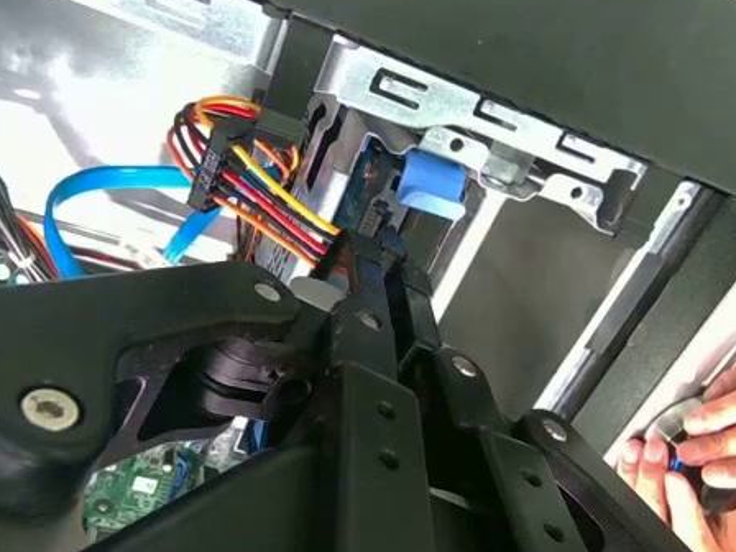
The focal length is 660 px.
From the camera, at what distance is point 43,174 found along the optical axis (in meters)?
0.300

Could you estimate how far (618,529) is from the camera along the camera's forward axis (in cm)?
10.0

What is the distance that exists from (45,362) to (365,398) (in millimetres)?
42

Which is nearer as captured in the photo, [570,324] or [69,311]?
[69,311]

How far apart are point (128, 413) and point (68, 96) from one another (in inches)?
9.51

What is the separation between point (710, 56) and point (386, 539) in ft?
0.427

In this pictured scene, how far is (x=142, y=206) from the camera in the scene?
317 mm

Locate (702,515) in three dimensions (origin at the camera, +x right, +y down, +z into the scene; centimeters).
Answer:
(22.1, 15.8, 43.1)

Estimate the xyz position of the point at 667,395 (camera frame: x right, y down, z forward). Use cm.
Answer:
(20.3, 8.1, 44.8)

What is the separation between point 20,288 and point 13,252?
0.180m

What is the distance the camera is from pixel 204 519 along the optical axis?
0.222ft

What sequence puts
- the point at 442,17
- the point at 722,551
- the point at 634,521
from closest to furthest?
the point at 634,521
the point at 442,17
the point at 722,551

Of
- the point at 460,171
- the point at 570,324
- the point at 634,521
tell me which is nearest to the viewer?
the point at 634,521

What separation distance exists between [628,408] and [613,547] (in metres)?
0.099

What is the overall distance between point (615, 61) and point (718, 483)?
1.213 feet

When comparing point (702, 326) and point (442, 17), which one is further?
point (702, 326)

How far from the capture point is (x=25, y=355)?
7.0cm

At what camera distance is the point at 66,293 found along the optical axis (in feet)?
0.274

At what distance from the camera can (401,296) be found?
0.485 ft

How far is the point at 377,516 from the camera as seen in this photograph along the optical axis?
0.070 meters

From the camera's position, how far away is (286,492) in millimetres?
77

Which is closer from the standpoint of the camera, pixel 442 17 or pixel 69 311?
pixel 69 311

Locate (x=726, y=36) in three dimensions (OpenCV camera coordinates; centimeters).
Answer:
(7.6, -5.1, 14.5)
